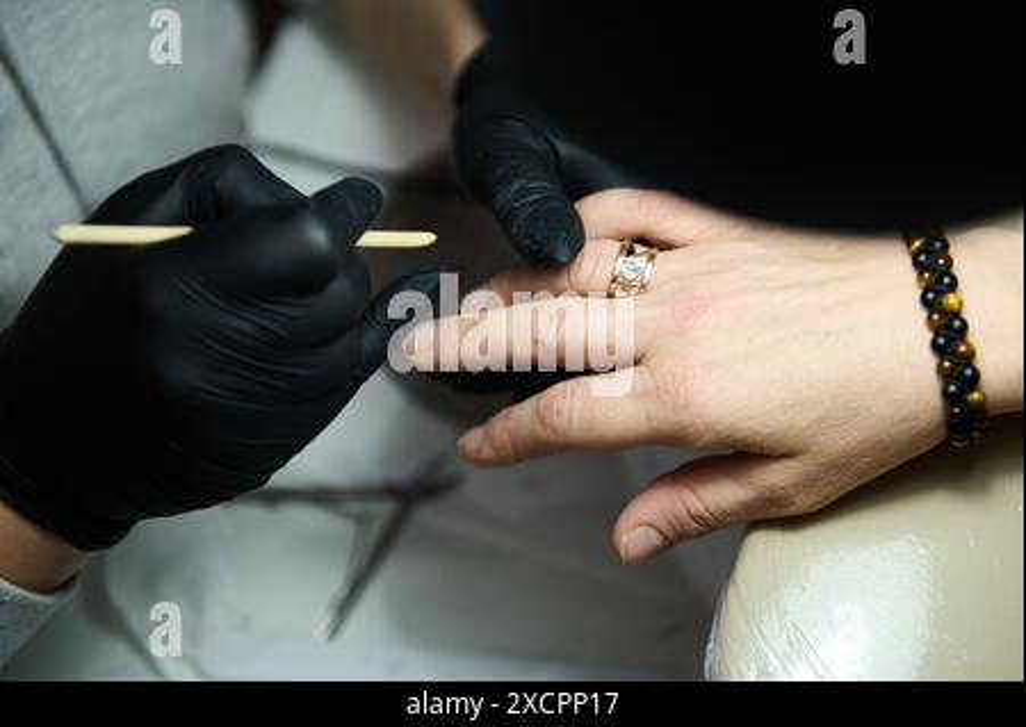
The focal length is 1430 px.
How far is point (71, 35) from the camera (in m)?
0.540
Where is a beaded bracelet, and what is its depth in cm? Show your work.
Position in the image: (949, 338)
Edge pixels: (926, 233), (972, 443)
Span in the image = sqrt((972 - 926)^2 + (443 - 233)^2) = 215 px
Physical span: about 7.0 cm
Distance from the camera = focal length * physical span / span in the image = 1430 * 7.0 / 215 = 46.6 cm
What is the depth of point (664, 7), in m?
0.472
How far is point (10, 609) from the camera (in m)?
0.517
